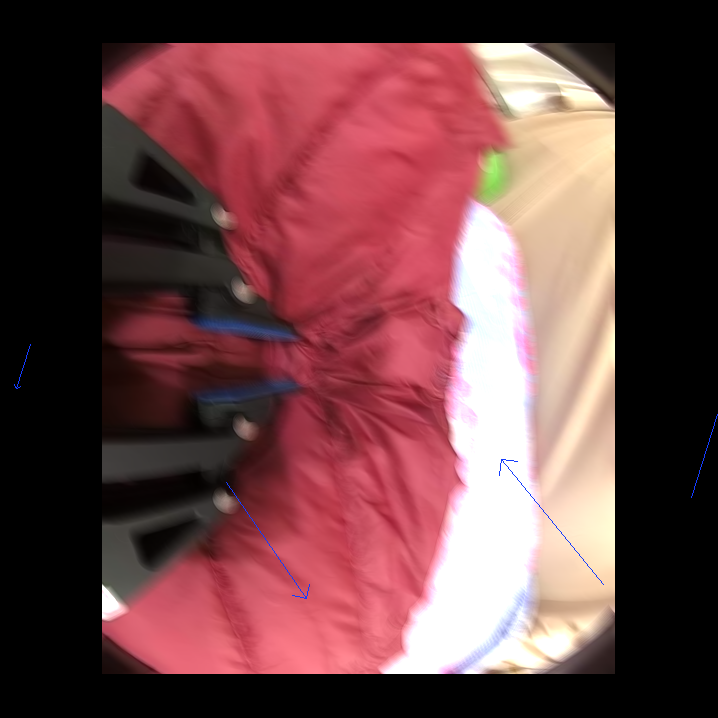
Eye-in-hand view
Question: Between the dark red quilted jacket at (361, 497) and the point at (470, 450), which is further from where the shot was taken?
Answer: point at (470, 450)

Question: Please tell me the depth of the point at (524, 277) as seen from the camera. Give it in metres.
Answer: 0.436

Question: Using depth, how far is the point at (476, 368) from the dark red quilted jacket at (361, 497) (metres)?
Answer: 0.270

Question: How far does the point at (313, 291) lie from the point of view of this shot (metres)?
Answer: 0.121

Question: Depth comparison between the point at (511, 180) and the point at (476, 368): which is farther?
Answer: point at (511, 180)

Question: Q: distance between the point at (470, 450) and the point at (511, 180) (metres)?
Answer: 0.719

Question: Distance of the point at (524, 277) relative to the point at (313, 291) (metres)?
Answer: 0.545

